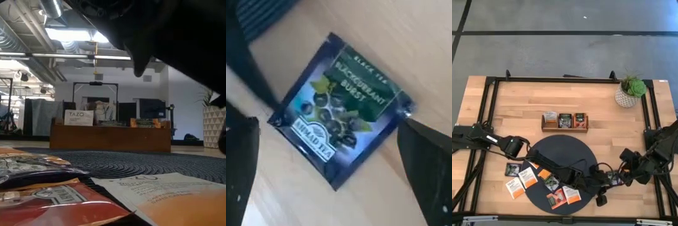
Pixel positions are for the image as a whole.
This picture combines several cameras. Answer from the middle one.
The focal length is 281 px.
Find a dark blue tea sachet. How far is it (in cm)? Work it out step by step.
Pixel: (340, 107)
Opposite edges: (297, 149), (376, 67)
Size in the image = √((376 − 297)² + (149 − 67)²) = 114 px
Physical size ≈ 6.9 cm
Distance from the camera = focal length × physical size ÷ size in the image = 281 × 6.9 ÷ 114 = 17.0 cm
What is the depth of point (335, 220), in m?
0.16
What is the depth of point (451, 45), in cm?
13.6
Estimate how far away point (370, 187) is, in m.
0.15
